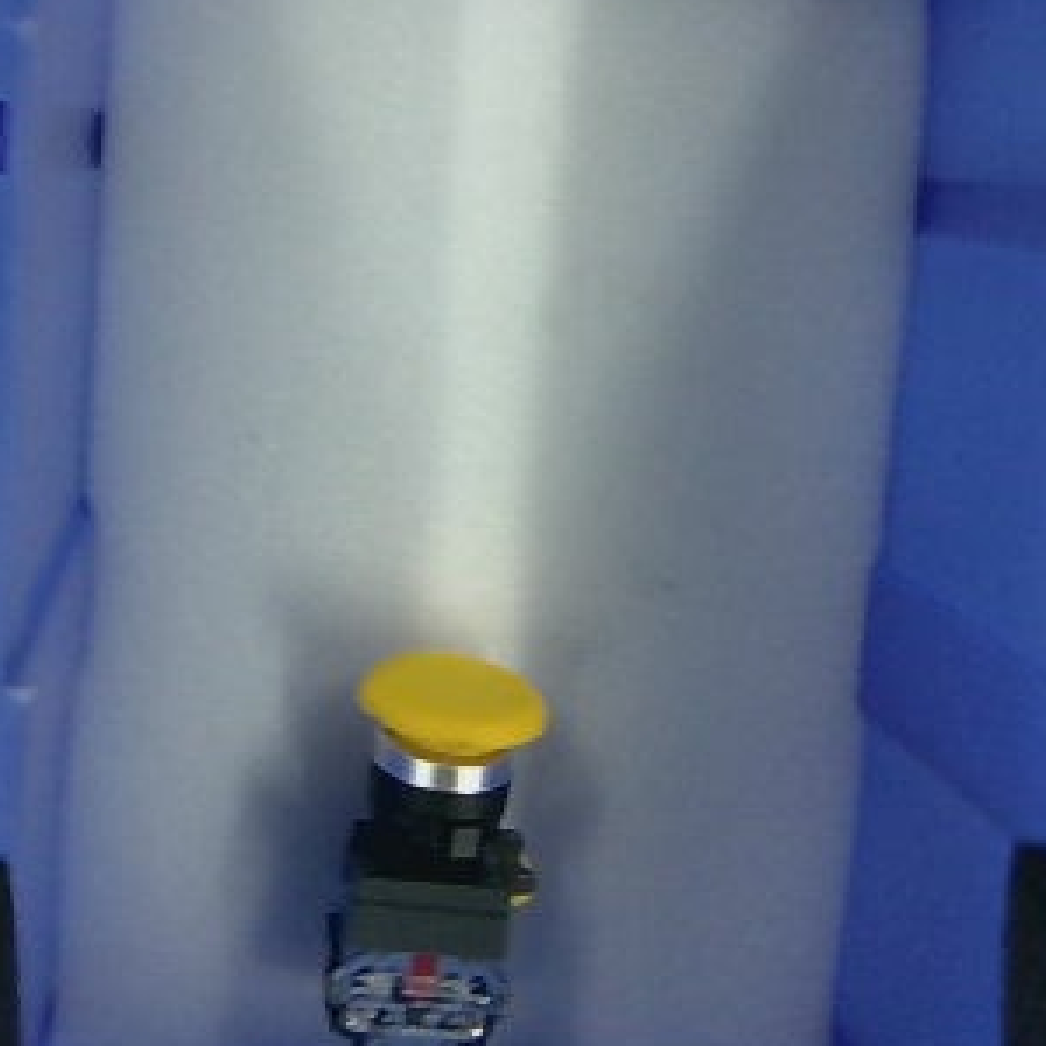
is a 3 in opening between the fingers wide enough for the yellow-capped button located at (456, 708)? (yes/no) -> Yes
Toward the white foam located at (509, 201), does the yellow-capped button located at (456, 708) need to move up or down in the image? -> Up
